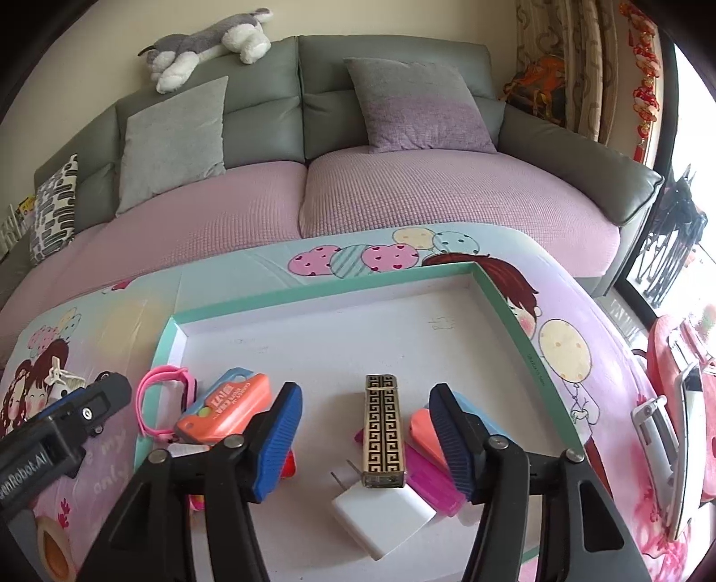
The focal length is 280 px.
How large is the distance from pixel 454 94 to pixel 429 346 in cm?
84.6

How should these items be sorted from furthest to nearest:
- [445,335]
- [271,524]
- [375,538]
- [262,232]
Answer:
[262,232] → [445,335] → [271,524] → [375,538]

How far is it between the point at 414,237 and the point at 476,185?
26.2 centimetres

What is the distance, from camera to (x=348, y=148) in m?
0.726

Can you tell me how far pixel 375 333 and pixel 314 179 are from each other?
49.2 cm

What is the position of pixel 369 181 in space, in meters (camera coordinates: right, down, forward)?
(0.013, -0.253, 0.475)

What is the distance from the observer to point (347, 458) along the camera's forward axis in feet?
0.517

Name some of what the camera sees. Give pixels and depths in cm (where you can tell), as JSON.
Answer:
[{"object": "magenta case", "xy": [432, 485], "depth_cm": 13.5}, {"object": "grey sofa", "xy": [402, 48]}, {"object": "white plug", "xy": [381, 514], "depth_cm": 11.2}, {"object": "phone", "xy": [684, 430]}, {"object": "gold patterned box", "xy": [383, 430], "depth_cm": 13.7}]

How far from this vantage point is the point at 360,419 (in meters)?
0.175

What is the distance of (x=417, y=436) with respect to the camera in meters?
0.150

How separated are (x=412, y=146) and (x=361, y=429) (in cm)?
72.4

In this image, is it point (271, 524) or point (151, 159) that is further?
point (151, 159)

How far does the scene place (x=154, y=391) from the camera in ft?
0.550

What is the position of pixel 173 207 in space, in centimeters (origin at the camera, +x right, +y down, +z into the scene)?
(-43.6, -25.1, 49.1)

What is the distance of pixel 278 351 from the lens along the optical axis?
0.216m

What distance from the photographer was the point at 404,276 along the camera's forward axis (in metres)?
0.233

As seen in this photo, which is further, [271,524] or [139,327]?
[139,327]

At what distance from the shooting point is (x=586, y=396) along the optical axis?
0.160 meters
